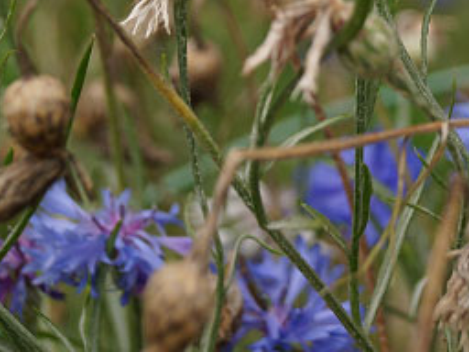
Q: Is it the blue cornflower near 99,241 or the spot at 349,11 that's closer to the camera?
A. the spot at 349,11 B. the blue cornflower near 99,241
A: A.
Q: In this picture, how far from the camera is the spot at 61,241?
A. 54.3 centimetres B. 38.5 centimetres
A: B.
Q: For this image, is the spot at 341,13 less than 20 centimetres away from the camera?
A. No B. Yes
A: A.
